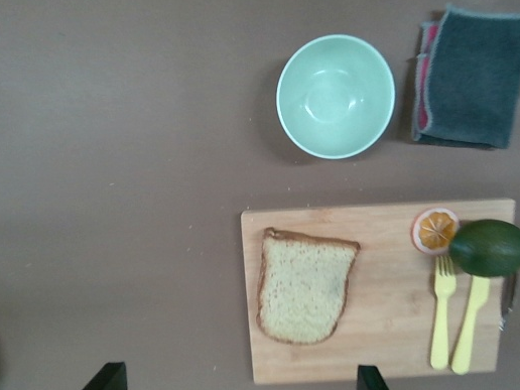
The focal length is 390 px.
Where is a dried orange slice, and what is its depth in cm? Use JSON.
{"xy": [435, 226], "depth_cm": 46.4}
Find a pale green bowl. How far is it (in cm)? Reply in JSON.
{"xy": [335, 95], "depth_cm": 43.1}
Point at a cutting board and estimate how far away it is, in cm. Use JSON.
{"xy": [384, 329], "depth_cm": 50.7}
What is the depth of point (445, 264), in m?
0.476
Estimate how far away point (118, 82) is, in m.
0.437
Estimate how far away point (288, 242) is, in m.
0.461
